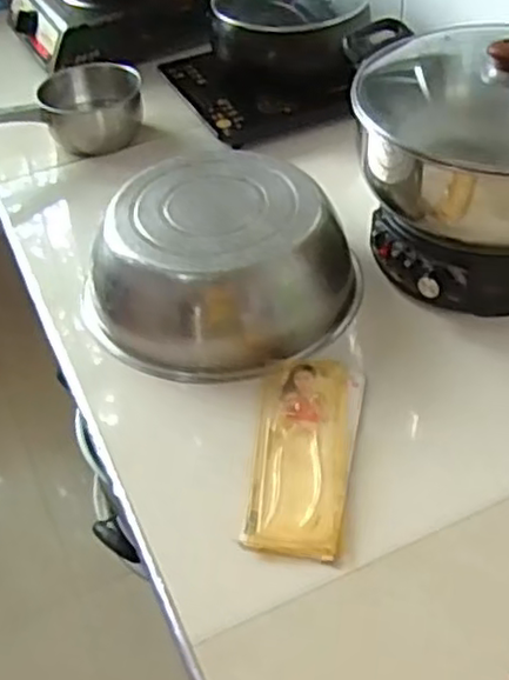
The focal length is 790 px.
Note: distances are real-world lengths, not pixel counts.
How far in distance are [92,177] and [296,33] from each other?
40.8cm

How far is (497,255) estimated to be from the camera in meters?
0.892

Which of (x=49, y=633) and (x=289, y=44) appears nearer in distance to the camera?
(x=289, y=44)

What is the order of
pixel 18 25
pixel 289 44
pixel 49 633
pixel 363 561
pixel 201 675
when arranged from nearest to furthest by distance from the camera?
pixel 201 675, pixel 363 561, pixel 289 44, pixel 18 25, pixel 49 633

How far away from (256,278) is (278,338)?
0.263ft

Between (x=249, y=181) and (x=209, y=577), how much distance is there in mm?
476

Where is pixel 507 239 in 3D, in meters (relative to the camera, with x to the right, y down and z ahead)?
(0.275, -0.110, 0.863)

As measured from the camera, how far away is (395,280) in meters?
0.968

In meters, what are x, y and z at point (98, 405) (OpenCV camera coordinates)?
(-0.175, 0.073, 0.876)

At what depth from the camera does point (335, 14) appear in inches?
50.15

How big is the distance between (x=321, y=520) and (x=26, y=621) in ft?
4.203

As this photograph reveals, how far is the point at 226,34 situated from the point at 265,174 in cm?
40.4

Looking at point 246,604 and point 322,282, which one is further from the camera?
point 322,282

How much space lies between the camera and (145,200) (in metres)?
0.955

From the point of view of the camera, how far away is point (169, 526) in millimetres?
754

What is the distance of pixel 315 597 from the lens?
2.332 feet

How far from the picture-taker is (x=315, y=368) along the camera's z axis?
890mm

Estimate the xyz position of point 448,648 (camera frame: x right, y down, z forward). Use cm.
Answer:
(17.1, 27.2, 69.6)

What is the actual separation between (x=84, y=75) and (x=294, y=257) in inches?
22.31

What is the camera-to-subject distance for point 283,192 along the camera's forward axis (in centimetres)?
93.8

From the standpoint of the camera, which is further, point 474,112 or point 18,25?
point 18,25

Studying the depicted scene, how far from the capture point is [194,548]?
2.413 feet

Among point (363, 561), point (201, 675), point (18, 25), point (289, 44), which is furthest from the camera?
point (18, 25)
